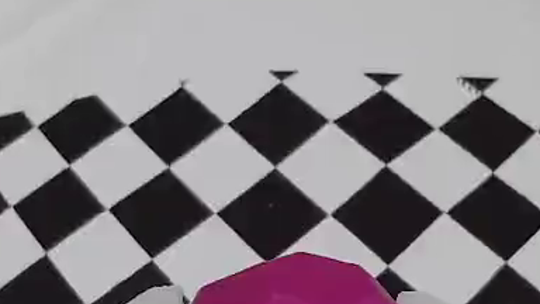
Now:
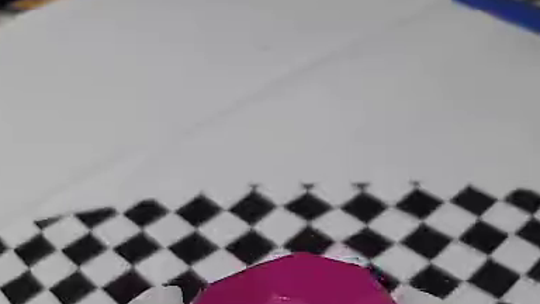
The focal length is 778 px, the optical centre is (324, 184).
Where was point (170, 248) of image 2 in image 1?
[118, 209]
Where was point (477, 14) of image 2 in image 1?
out of view
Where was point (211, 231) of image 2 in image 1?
[197, 172]
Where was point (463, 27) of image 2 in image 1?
out of view
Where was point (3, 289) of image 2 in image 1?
out of view
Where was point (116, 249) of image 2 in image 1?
[20, 208]
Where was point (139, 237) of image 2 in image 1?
[64, 180]
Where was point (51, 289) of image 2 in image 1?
out of view
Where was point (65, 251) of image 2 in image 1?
out of view
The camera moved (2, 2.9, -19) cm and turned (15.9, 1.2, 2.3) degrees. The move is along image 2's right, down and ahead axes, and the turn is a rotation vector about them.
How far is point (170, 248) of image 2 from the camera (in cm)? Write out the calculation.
Match in image 1: (118, 209)
Lens distortion: too large to triangulate
Estimated depth ≈ 37.0 cm
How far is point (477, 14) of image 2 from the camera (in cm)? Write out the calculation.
Match in image 1: out of view, so can't triangulate
Estimated depth ≈ 56.6 cm
